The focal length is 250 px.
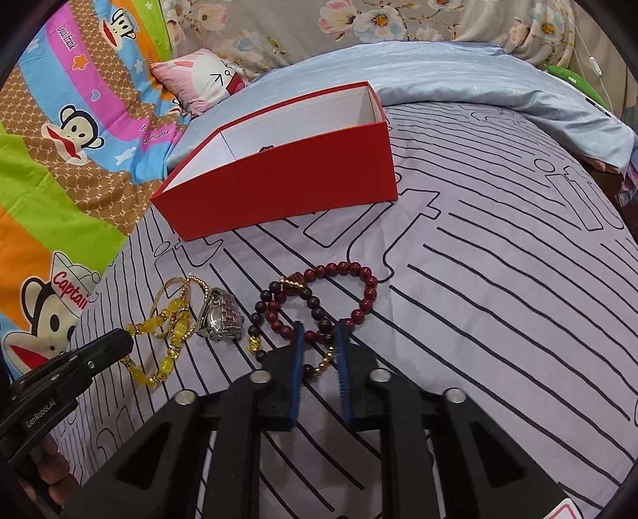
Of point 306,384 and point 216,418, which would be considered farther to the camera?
point 306,384

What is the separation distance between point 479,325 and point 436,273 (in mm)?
42

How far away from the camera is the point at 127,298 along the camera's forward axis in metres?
0.23

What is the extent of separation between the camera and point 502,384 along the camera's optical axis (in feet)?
0.29

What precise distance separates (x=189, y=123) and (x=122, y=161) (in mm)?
353

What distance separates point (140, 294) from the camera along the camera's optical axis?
221mm

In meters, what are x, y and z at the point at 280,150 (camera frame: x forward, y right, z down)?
(0.157, -0.028, -0.082)

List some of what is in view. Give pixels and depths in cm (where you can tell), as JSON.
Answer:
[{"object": "silver watch", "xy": [221, 317], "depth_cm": 15.1}, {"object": "dark red bead bracelets", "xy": [323, 300]}, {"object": "cartoon monkey quilt", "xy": [67, 119]}]

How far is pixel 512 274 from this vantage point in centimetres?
11.8

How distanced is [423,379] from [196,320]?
0.17m

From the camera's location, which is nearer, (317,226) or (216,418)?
(216,418)

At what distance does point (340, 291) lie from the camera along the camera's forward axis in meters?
0.15

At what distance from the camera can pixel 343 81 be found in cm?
40.0

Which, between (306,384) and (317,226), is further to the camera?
(317,226)

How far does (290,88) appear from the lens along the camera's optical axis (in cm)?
48.6

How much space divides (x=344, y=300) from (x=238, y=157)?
315mm

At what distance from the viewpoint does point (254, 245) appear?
0.669 ft

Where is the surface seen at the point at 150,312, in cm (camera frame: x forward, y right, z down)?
(19.7, -16.6, 4.3)
